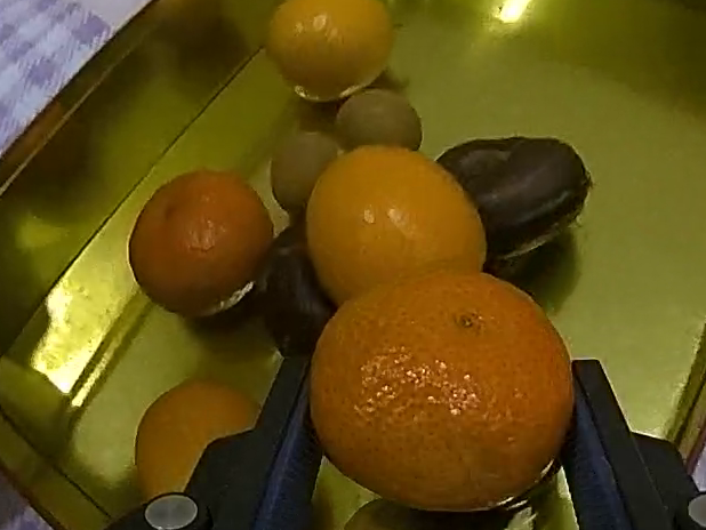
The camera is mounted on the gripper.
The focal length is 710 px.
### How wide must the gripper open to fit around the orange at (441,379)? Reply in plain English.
The real-world width of the orange at (441,379) is close to 0.039 meters.

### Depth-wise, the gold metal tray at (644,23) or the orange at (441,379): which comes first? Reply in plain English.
When the gold metal tray at (644,23) and the orange at (441,379) are compared by distance to the camera, the closer is the orange.

